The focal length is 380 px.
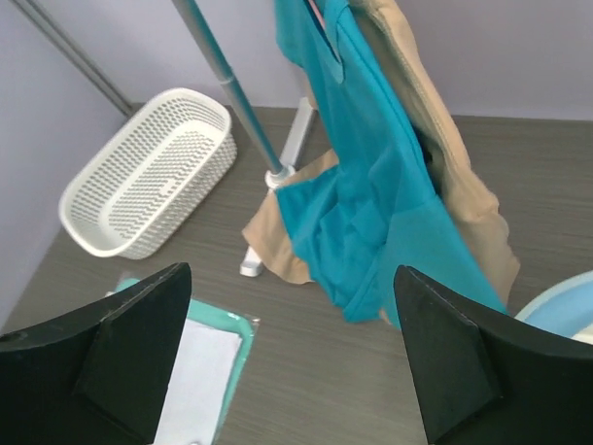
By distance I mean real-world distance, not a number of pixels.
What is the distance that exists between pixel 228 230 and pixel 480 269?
511 millimetres

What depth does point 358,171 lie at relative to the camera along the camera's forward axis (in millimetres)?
496

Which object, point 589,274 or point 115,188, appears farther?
point 115,188

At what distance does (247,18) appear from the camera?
0.624 meters

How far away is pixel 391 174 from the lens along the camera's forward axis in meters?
0.243

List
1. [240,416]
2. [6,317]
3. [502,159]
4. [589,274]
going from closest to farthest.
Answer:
[589,274], [240,416], [502,159], [6,317]

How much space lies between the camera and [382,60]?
0.229 m

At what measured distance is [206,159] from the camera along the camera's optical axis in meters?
0.666

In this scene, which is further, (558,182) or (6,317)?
(6,317)

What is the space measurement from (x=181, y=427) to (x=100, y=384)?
1.815ft

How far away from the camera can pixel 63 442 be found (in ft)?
0.239

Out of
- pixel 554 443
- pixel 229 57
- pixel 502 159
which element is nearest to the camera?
pixel 554 443

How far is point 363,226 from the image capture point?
0.485 m

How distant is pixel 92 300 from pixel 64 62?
0.513 meters

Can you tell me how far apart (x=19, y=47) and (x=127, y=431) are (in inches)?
35.12

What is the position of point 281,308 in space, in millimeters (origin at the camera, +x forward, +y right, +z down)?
(594, -24, 134)

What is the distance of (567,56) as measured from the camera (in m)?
0.519

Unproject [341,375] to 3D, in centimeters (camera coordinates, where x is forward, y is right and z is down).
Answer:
(52.3, 6.3, 21.2)

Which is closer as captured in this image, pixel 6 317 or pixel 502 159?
pixel 502 159

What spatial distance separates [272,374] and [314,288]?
14.1 centimetres

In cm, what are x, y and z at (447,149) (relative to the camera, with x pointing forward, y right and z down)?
(20.7, 8.3, -4.0)

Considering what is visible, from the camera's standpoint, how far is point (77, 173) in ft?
2.865

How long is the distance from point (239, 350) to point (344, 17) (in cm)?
49.0
